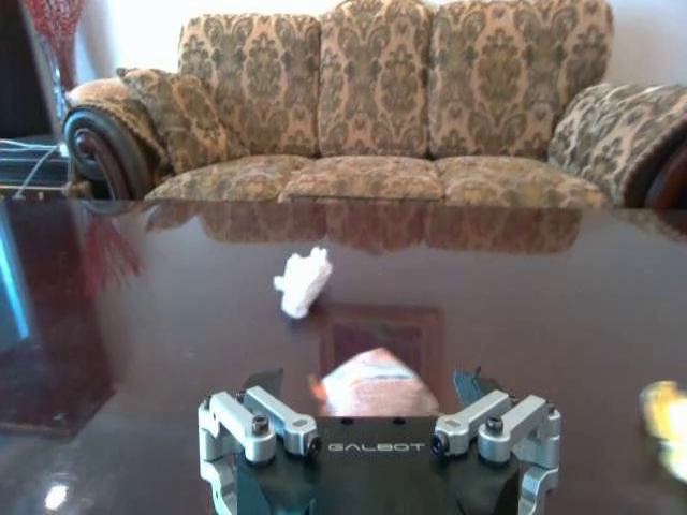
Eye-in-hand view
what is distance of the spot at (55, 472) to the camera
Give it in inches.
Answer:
10.4 inches
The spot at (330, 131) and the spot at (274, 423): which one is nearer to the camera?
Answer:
the spot at (274, 423)
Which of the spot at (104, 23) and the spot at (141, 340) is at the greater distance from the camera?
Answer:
the spot at (104, 23)
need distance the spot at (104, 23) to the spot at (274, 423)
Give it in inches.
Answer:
106.2 inches
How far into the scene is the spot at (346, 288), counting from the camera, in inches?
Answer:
19.2 inches
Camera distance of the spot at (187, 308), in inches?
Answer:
17.6 inches
